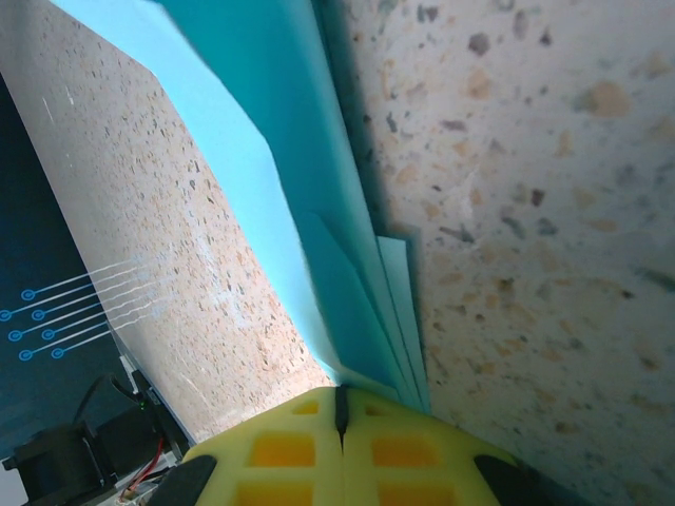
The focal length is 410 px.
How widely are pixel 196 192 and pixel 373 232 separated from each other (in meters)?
0.079

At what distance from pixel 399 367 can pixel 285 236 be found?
0.032 metres

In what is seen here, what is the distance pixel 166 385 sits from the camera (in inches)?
15.07

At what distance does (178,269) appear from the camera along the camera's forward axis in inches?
7.14

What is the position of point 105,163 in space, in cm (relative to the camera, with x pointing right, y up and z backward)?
(-12.8, 5.1, -22.4)

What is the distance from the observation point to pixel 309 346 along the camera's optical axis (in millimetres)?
94

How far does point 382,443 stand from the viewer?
68mm

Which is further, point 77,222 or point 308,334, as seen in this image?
point 77,222

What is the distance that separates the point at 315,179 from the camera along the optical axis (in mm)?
68

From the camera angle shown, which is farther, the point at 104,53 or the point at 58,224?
the point at 58,224

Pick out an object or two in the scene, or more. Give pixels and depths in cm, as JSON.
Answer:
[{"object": "folded turquoise paper", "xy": [264, 137], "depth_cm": 6.8}]

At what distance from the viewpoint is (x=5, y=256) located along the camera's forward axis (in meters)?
0.639

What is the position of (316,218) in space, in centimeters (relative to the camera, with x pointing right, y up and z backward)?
(-0.4, 0.7, -7.1)

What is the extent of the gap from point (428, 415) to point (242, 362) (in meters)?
0.098

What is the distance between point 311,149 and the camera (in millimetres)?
66

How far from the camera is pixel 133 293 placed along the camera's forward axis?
1.074 feet

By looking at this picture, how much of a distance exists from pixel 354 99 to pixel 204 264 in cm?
10.5

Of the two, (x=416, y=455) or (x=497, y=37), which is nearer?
(x=497, y=37)
